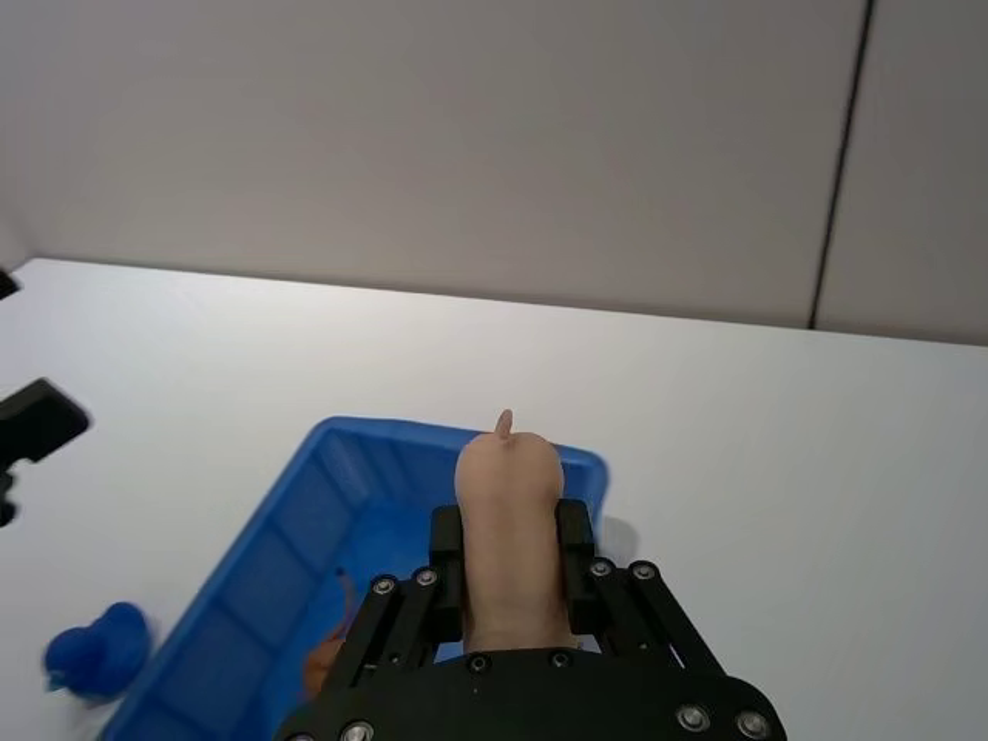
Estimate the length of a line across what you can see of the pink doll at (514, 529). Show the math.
Physical size ≈ 2.4 cm
Edge pixels: (463, 533), (555, 527)
Apparent size = sqrt((555 - 463)^2 + (533 - 527)^2) = 92 px
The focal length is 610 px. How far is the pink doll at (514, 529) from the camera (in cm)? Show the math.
Distance from the camera = focal length * physical size / apparent size = 610 * 2.4 / 92 = 15.9 cm
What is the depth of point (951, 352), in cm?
39.1
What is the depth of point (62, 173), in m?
0.696
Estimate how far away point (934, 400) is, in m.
0.369
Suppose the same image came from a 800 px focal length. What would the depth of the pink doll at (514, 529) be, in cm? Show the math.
Distance from the camera = focal length * physical size / apparent size = 800 * 2.4 / 92 = 20.9 cm
